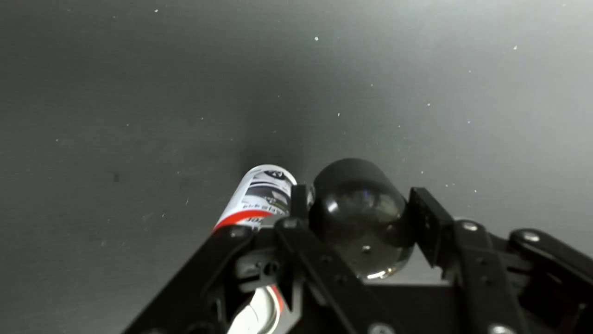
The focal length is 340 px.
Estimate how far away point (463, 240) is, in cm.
11.3
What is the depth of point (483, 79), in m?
0.26
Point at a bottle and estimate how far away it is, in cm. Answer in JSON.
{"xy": [257, 196], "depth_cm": 23.2}
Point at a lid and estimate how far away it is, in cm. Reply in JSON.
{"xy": [357, 209], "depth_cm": 15.0}
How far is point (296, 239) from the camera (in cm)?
11.3
